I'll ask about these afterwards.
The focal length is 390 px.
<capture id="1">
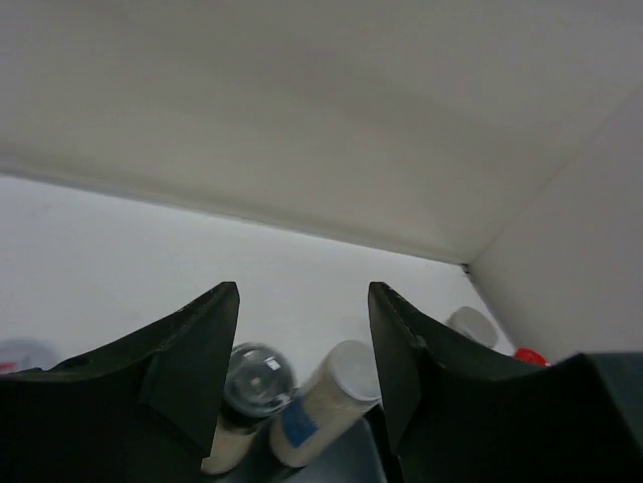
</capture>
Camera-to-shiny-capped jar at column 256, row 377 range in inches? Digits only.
12.0
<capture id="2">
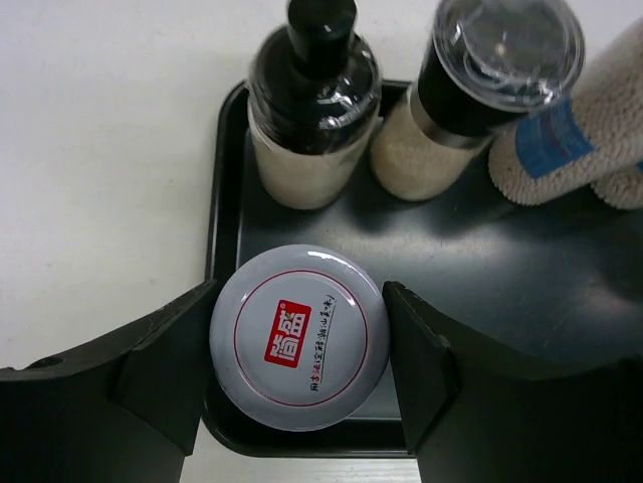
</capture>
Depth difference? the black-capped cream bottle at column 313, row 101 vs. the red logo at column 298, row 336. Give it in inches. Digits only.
1.1
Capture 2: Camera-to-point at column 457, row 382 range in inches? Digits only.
2.9
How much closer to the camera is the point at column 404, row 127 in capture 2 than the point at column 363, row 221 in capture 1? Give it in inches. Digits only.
21.5
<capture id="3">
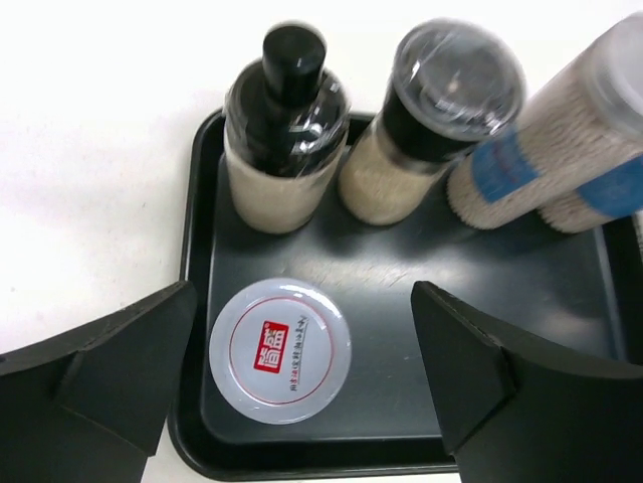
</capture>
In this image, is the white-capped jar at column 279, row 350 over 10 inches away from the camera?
no
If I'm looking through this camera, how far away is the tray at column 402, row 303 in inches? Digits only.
11.1
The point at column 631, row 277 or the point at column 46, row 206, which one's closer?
point at column 46, row 206
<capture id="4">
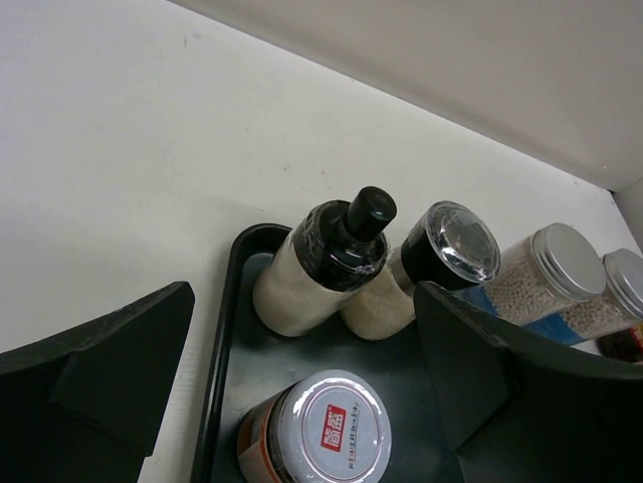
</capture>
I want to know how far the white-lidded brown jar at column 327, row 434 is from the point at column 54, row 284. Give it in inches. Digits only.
8.1
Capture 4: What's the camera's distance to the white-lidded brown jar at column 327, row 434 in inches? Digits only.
7.7
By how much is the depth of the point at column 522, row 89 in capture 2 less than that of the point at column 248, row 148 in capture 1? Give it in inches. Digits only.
17.6
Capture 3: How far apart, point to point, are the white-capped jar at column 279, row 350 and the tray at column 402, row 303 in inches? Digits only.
5.4
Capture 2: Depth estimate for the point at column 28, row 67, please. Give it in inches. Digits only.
10.8
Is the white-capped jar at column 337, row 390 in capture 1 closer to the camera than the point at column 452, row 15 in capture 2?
no
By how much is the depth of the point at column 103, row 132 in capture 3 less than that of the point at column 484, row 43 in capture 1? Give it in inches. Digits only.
10.8
